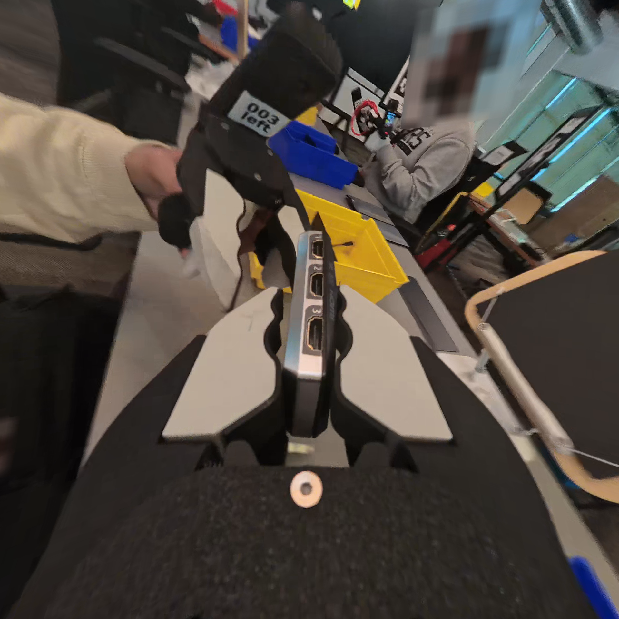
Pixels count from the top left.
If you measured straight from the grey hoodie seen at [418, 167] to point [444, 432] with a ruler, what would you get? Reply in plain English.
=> Somewhere around 1292 millimeters.
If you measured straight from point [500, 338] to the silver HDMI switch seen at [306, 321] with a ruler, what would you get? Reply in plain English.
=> Somewhere around 487 millimeters.
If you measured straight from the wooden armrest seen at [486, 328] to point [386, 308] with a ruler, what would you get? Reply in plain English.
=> Somewhere around 201 millimeters.
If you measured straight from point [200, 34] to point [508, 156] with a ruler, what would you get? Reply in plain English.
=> Somewhere around 3095 millimeters.
